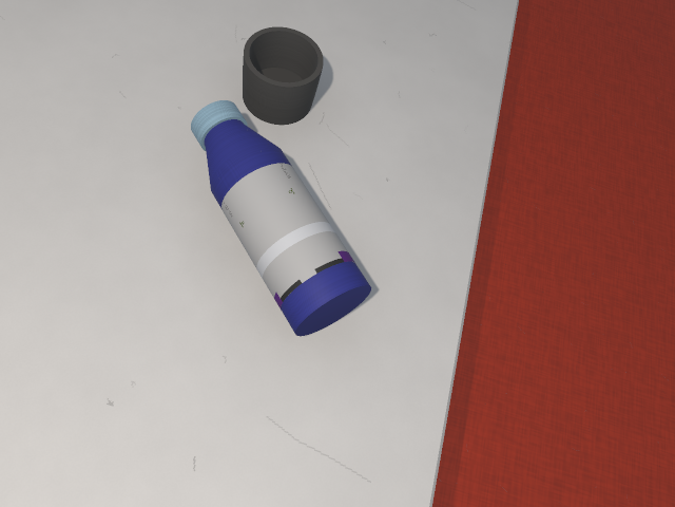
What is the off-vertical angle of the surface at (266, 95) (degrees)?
about 2°
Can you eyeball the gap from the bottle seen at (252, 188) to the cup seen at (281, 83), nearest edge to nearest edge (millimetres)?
about 19mm
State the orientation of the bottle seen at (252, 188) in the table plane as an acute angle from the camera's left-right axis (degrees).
about 58°
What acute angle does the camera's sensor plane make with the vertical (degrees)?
about 60°
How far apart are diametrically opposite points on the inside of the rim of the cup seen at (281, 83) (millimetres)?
about 42mm
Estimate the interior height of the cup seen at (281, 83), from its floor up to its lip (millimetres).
about 31mm
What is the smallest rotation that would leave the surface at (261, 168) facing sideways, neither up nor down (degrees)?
about 87°
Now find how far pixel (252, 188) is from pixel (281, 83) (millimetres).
about 82mm
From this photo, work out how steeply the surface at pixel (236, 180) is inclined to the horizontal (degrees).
about 39°
